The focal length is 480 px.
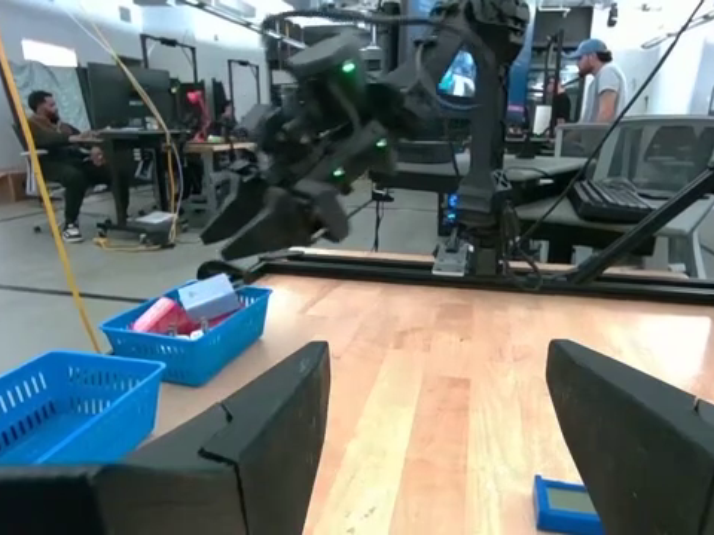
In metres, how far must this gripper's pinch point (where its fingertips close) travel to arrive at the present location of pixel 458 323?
0.530

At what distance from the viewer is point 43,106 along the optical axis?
385.7cm

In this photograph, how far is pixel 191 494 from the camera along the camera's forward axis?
0.049 m

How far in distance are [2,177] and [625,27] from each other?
19.659ft

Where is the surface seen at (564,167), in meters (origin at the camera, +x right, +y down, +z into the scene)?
(0.509, -0.246, 1.145)

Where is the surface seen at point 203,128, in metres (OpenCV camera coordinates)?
(-1.332, -1.213, 4.315)

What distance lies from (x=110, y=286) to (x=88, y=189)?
44.23 inches

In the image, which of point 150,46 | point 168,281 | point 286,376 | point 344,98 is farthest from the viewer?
point 150,46

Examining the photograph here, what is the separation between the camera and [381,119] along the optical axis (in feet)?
1.654

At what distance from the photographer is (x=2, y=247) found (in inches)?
155.91

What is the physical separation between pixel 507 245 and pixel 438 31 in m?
0.340

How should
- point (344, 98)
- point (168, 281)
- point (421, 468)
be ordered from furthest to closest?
point (168, 281) → point (344, 98) → point (421, 468)

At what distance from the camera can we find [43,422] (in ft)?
1.362

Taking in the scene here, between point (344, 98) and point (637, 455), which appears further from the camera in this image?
point (344, 98)

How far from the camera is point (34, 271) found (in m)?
3.404

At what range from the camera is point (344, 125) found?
1.547ft

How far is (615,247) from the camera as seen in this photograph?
0.692m

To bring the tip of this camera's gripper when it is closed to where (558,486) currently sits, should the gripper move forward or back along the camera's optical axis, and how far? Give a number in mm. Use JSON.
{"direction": "forward", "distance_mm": 211}

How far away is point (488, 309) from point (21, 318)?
284.2cm

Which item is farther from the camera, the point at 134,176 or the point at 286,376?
the point at 134,176

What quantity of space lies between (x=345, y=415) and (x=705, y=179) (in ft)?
1.959

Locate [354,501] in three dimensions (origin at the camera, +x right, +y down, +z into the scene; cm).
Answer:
(-0.1, 16.3, 33.3)

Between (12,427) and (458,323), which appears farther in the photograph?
(458,323)

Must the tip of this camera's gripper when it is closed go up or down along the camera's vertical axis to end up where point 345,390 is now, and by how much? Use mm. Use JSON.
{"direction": "down", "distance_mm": 100}

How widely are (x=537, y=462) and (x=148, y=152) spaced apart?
13.380ft

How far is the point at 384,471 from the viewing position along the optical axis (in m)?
0.359

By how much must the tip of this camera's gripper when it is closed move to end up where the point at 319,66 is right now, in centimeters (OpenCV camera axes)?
(-5.1, -19.8, 32.0)
